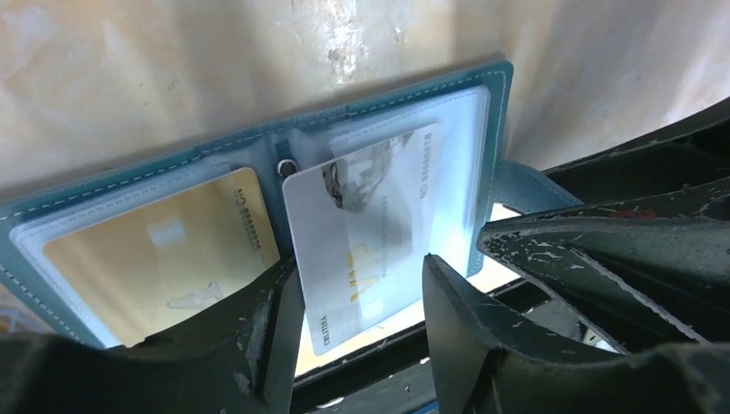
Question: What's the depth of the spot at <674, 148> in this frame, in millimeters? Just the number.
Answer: 133

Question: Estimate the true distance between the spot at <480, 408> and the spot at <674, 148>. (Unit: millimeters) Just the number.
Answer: 112

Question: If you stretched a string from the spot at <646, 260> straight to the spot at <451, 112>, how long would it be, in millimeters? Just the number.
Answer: 72

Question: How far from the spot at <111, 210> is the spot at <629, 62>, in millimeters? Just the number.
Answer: 187

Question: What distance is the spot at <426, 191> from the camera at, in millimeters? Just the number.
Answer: 145

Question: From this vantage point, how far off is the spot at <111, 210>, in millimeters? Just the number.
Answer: 109

